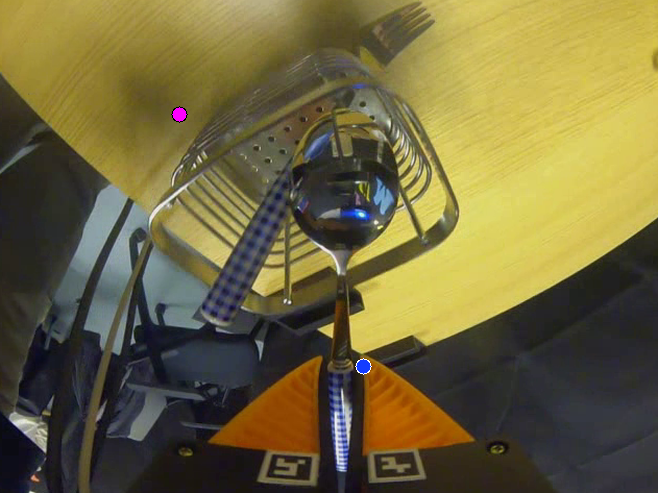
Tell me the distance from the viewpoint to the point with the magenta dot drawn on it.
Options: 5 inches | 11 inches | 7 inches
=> 7 inches
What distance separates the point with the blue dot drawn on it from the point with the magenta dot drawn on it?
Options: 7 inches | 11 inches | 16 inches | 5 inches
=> 7 inches
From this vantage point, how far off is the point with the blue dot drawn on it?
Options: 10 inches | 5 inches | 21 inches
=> 5 inches
